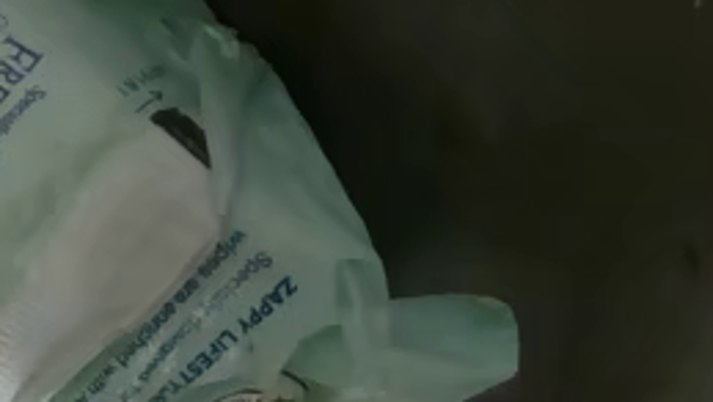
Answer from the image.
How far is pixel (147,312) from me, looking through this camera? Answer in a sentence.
Seen from the camera, pixel (147,312) lies at a depth of 8.5 cm.
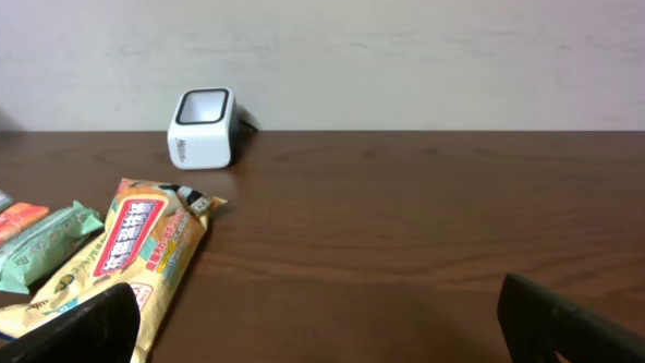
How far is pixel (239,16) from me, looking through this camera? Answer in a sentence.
Seen from the camera, pixel (239,16) lies at a depth of 53.8 cm.
